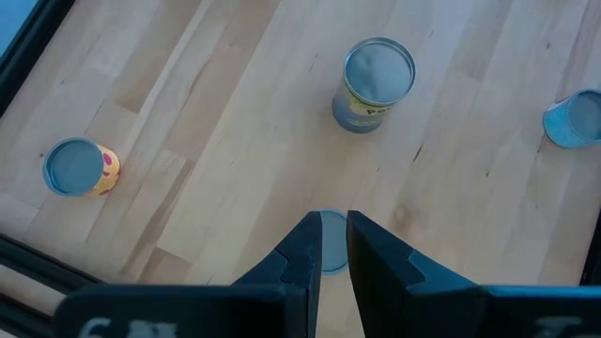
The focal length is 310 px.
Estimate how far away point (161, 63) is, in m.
0.381
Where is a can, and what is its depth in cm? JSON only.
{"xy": [378, 76], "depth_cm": 28.3}
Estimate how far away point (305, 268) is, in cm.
6.5
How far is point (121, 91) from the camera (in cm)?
37.5
